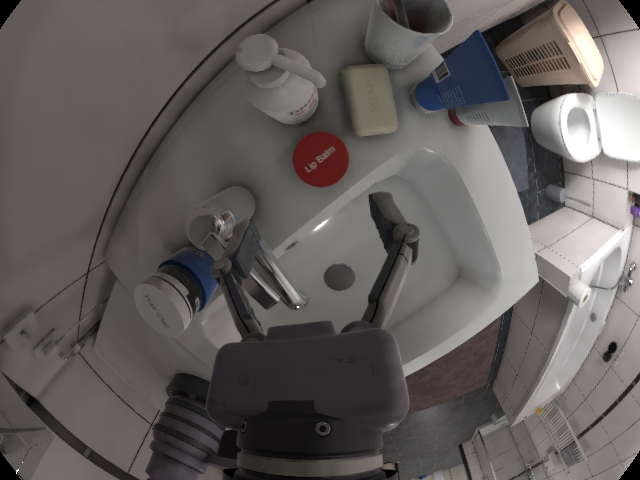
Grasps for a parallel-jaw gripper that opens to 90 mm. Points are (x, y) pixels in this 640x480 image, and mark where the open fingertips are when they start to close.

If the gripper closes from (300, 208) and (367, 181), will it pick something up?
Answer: No

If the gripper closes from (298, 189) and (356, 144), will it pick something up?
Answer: Yes

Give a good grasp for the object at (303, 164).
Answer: [[284, 165], [359, 154]]

